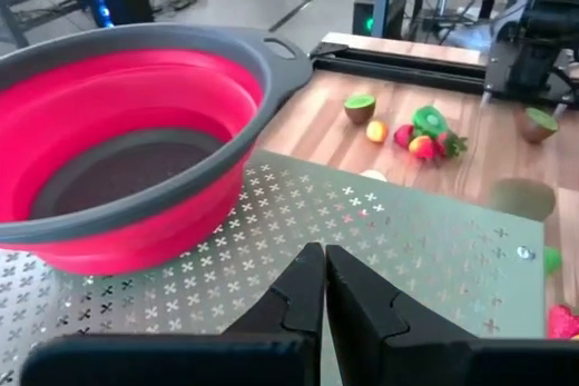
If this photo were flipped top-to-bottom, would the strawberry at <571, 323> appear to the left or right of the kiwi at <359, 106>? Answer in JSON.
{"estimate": "right"}
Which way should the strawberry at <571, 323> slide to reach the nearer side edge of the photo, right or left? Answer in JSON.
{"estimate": "right"}
